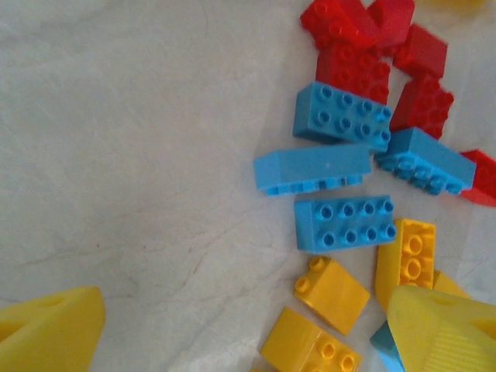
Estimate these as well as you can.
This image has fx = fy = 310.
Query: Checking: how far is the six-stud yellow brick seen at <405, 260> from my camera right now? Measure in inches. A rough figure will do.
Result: 8 inches.
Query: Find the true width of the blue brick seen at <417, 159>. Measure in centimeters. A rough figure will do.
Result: 4 centimeters.
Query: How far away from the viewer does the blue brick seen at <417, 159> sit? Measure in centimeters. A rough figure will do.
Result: 20 centimeters.
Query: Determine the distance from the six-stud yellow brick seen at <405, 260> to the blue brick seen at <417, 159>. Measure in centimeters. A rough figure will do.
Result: 7 centimeters.
